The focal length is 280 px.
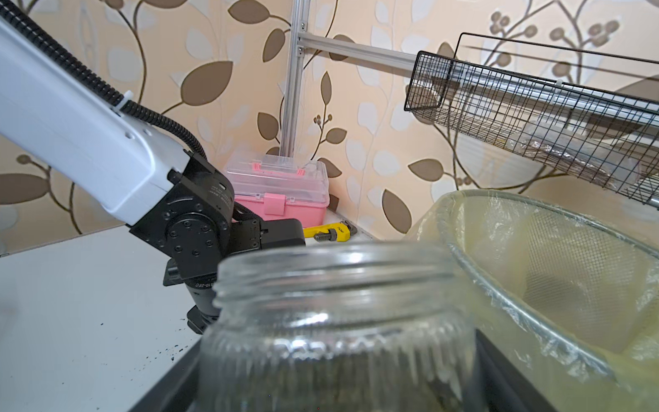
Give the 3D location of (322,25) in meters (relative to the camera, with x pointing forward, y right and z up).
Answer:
(0.762, -0.018, 0.476)

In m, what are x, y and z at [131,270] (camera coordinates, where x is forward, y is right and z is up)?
(0.547, -0.372, -0.111)

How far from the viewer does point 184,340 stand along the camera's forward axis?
446 millimetres

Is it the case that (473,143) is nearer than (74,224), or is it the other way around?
(473,143)

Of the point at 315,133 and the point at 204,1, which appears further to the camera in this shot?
the point at 315,133

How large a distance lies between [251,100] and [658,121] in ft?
2.756

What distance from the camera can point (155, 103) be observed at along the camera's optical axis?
654 mm

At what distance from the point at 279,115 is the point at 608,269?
837mm

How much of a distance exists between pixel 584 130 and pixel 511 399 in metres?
0.533

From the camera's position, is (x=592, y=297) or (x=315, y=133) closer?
(x=592, y=297)

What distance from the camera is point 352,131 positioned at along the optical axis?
769 mm

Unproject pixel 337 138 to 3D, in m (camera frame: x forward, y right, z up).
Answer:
(0.814, 0.026, 0.189)

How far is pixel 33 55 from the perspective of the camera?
0.579ft

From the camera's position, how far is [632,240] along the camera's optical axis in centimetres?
30.7

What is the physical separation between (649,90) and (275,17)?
2.609 feet

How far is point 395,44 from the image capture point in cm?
62.6

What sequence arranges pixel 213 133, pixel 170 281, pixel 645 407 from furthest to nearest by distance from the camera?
pixel 213 133 → pixel 170 281 → pixel 645 407

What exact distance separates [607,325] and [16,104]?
0.565 m

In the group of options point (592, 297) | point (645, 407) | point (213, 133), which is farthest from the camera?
point (213, 133)

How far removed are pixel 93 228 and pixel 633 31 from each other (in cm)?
109.0

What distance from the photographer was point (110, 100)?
204 millimetres

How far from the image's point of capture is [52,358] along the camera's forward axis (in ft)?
1.314

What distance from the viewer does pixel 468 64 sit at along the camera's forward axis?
0.504 meters
